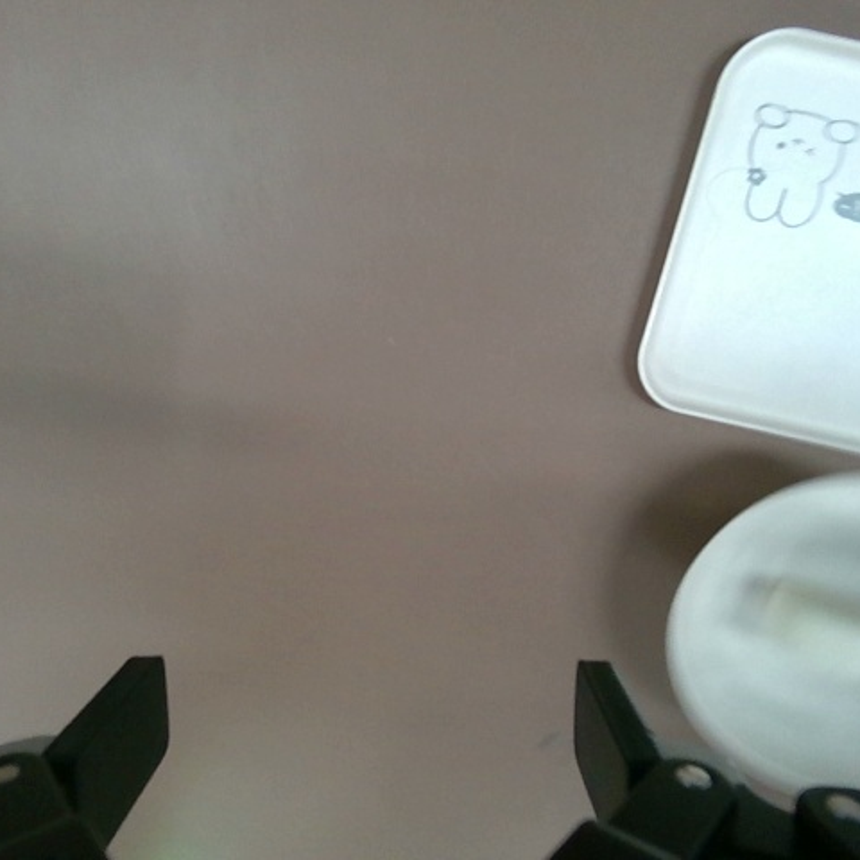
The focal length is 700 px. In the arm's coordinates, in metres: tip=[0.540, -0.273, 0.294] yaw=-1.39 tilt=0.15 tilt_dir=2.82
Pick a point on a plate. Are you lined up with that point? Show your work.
Plate: pixel (839, 629)
Spot straight below the gripper: (431, 433)
Error right in the image: about 0.277 m
Error up in the image: about -0.138 m
Image right, in the arm's axes = (cos(yaw), sin(yaw)) = (cos(-1.39), sin(-1.39)) = (0.180, -0.984)
Image up, in the arm's axes = (-sin(yaw), cos(yaw)) = (0.984, 0.180)
Move = error right * image right + error up * image up = 0.277 * (0.180, -0.984) + (-0.138) * (0.984, 0.180) = (-0.086, -0.297) m
Target = tip + move = (0.540, -0.273) + (-0.086, -0.297) = (0.454, -0.570) m
Distance to move = sqrt((-0.086)^2 + (-0.297)^2) = 0.309 m
Lined up (within 0.02 m)? 0.309 >= 0.02, so no
